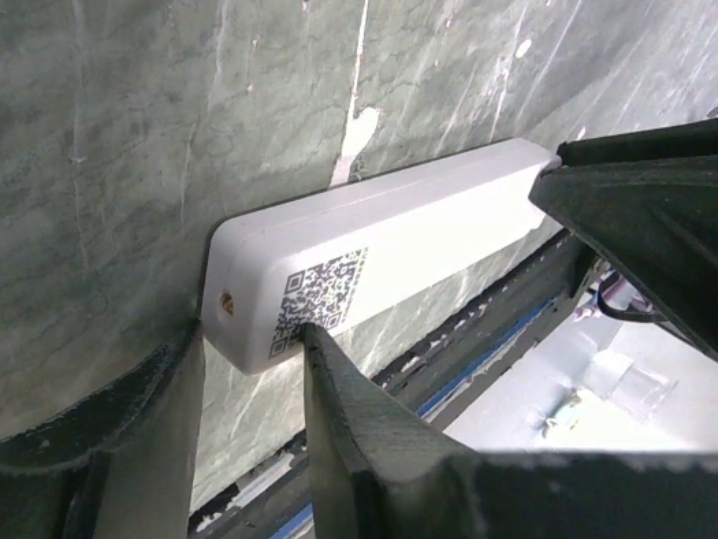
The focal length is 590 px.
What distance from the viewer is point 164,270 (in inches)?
5.01

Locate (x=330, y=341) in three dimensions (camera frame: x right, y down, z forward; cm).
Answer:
(-0.6, 1.5, 12.6)

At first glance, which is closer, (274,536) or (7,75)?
(7,75)

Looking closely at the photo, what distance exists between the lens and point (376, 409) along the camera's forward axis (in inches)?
3.59

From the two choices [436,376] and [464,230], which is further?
[436,376]

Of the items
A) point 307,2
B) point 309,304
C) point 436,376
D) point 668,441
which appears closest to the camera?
point 307,2

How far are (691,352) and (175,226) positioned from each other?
891 mm

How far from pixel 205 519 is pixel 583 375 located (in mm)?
770

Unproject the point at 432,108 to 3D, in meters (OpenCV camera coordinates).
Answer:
(0.021, -0.048, 0.179)

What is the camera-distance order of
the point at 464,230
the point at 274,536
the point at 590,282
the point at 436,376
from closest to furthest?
1. the point at 464,230
2. the point at 274,536
3. the point at 436,376
4. the point at 590,282

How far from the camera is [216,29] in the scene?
105 mm

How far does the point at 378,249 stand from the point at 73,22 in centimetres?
9.0

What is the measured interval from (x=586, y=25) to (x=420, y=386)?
184 mm

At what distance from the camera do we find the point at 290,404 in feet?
0.702

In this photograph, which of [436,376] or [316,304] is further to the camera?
[436,376]

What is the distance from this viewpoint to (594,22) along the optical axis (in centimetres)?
23.5

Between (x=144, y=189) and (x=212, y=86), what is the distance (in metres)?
0.024

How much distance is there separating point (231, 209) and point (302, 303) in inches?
1.07

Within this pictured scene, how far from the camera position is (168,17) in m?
0.096

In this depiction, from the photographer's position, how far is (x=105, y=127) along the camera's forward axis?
0.098m

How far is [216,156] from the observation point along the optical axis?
122 mm

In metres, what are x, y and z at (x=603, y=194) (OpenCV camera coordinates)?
(0.077, -0.024, 0.201)

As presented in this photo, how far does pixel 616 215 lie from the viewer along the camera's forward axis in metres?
0.202
